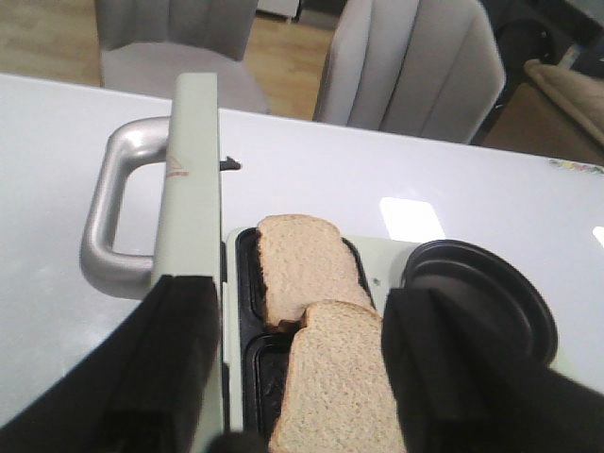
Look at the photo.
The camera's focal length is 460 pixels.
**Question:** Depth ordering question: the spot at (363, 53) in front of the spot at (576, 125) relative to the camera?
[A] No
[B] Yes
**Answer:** B

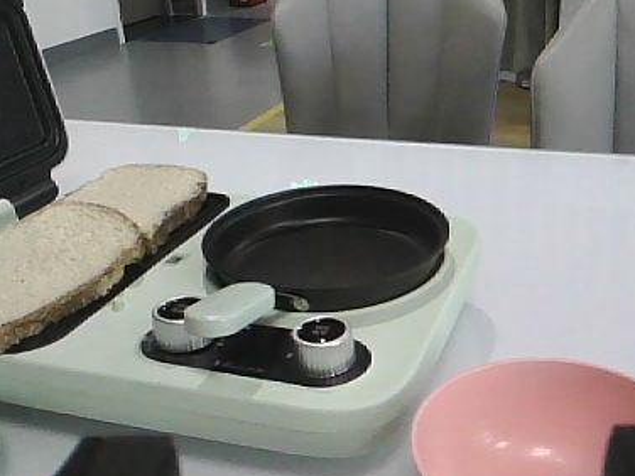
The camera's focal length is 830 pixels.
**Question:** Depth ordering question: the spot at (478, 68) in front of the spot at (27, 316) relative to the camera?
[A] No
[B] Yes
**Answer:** A

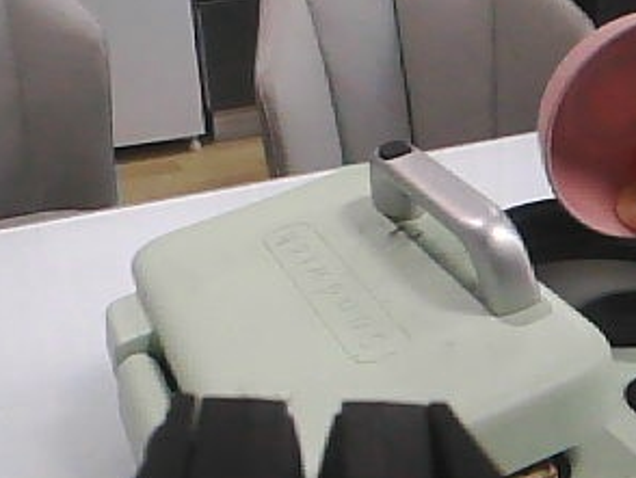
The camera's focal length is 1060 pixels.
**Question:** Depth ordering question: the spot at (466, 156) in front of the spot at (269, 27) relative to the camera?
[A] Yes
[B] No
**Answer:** A

